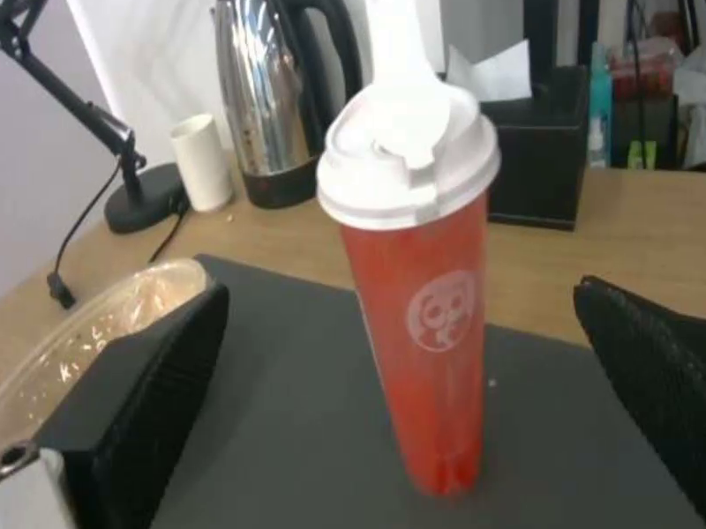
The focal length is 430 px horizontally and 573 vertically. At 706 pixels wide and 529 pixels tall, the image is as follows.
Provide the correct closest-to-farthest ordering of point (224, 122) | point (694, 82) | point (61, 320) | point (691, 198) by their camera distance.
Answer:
point (691, 198)
point (61, 320)
point (224, 122)
point (694, 82)

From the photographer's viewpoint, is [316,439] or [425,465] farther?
[316,439]

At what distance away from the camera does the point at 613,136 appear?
2.819ft

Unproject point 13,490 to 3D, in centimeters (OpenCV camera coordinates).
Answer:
(-5.1, 2.5, 6.6)

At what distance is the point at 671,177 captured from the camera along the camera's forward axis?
46.6 cm

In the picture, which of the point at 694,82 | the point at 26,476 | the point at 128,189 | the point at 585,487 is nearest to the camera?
the point at 26,476

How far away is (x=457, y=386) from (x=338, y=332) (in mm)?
191

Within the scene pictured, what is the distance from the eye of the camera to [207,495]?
0.33 meters

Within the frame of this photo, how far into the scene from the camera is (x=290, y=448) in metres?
0.34

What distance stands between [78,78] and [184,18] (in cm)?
35.1

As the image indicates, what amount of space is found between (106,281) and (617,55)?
997mm

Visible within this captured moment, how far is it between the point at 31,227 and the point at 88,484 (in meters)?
1.08

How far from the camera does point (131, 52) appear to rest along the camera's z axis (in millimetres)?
866

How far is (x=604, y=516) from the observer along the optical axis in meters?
0.26

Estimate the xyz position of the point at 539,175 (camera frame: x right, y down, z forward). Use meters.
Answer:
(0.192, -0.069, 0.433)

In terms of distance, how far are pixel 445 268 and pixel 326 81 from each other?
0.44 m

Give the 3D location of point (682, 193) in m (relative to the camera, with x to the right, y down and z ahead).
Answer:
(0.356, -0.057, 0.445)

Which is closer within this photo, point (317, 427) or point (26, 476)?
point (26, 476)

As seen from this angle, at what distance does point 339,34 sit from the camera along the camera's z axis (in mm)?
531

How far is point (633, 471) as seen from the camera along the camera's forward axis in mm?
269

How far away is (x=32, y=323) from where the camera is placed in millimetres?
553

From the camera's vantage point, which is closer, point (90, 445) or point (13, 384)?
point (90, 445)
